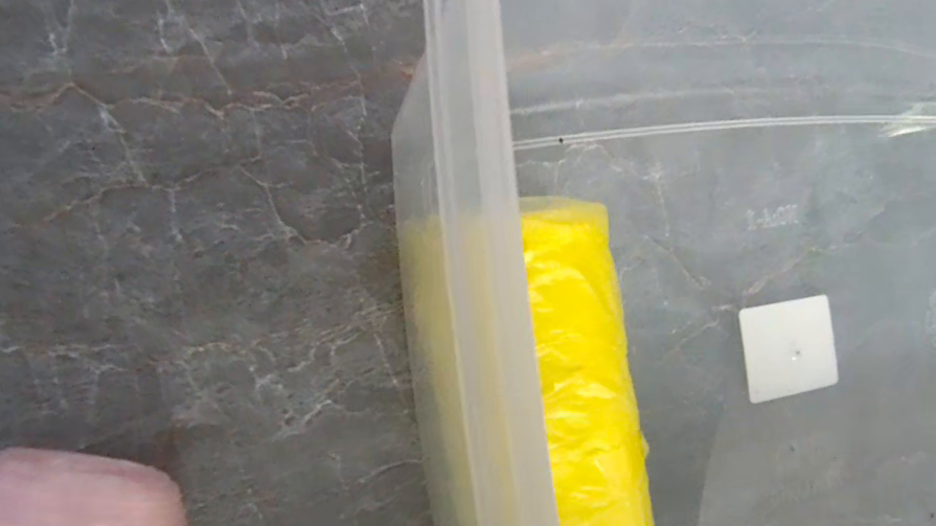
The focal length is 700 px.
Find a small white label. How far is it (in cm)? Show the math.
Location: (790, 330)
Endpoints: (782, 302), (795, 393)
Size in pixels = √((795 − 782)² + (393 − 302)²) = 92 px
Real size ≈ 3.0 cm
Distance from the camera = focal length × real size / size in pixels = 700 × 3.0 / 92 = 22.8 cm
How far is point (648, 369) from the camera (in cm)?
22.8
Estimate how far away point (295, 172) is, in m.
0.189
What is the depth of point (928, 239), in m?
0.278
